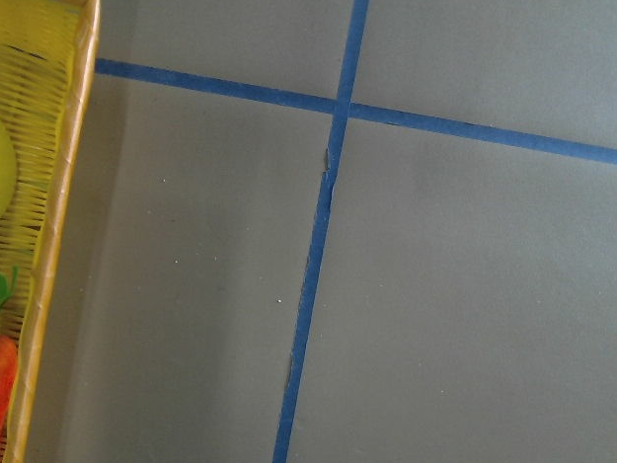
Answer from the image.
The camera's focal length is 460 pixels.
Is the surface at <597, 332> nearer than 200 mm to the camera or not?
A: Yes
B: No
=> B
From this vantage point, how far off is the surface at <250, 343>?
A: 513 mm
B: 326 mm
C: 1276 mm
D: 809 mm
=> B
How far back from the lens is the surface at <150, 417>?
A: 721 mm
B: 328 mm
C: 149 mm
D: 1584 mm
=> B
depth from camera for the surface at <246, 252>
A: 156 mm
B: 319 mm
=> B
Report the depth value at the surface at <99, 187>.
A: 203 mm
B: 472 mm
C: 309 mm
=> C
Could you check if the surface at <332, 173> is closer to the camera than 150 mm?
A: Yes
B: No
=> B
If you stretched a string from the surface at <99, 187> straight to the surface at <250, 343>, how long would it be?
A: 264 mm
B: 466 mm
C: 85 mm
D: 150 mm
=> D
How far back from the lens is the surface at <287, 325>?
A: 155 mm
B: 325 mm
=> B
